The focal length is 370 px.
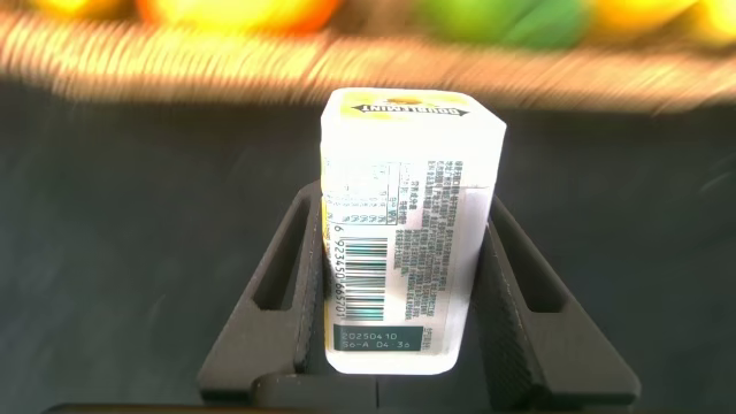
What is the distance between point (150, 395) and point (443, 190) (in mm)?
225

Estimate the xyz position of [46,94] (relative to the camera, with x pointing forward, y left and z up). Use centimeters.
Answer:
(18.3, 15.8, 5.7)

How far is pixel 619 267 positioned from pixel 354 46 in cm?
23.6

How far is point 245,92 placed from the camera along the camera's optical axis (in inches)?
7.81

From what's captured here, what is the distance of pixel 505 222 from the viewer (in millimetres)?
101

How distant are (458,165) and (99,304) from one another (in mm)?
215

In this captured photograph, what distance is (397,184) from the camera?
0.085 meters

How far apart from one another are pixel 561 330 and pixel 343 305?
0.172ft

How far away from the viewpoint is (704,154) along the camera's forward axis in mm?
250

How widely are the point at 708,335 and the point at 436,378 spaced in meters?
0.215

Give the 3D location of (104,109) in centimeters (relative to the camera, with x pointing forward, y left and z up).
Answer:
(18.8, 13.3, 5.2)

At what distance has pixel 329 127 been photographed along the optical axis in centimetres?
8.1

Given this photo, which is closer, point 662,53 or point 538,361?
point 538,361

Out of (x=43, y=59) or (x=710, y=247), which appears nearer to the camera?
(x=43, y=59)

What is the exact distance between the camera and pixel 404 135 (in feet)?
0.266

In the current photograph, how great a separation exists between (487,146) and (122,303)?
8.40 inches

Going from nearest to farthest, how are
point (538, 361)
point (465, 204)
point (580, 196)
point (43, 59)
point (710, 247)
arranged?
point (538, 361) → point (465, 204) → point (43, 59) → point (580, 196) → point (710, 247)

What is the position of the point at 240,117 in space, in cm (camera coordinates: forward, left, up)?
(20.0, 6.7, 5.0)

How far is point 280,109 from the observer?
0.203 meters

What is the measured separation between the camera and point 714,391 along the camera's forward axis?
288 mm

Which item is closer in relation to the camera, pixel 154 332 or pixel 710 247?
pixel 154 332

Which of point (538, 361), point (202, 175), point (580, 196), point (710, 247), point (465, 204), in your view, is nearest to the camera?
point (538, 361)

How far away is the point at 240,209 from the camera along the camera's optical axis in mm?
208
